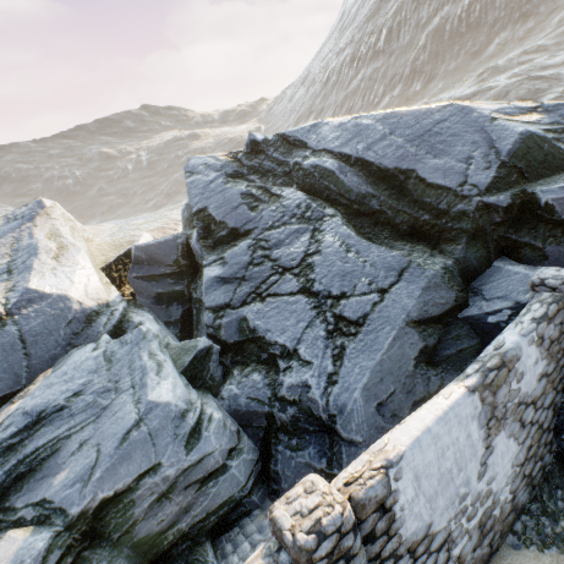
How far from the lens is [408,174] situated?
10383mm

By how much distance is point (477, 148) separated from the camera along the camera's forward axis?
386 inches

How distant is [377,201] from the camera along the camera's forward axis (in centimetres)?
1072

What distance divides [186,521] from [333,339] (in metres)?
4.24

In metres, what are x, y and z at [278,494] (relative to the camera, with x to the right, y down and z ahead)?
(0.00, 4.38, 8.67)

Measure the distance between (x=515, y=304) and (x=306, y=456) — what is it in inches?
217

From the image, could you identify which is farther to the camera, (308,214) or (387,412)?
(308,214)

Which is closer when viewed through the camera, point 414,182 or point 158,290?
point 414,182

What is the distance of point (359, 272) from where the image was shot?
29.4 feet

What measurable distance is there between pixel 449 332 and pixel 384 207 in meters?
3.88

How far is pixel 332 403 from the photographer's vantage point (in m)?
7.62

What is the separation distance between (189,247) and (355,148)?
21.9ft

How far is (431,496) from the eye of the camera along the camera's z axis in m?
5.12

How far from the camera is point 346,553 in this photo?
13.8ft

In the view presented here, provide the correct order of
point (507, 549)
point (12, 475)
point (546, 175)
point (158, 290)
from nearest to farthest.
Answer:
1. point (507, 549)
2. point (12, 475)
3. point (546, 175)
4. point (158, 290)

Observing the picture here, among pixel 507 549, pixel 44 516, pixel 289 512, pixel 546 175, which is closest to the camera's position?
pixel 289 512

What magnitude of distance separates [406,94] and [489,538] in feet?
235

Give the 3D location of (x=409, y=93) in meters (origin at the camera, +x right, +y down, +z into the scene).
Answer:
(22.62, -33.46, 64.36)

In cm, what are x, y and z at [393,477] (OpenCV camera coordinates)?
(133, 225, 467)

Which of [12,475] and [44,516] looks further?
[12,475]

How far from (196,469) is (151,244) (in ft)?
30.1

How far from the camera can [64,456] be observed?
26.0 ft

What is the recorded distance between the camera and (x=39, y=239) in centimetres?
1405
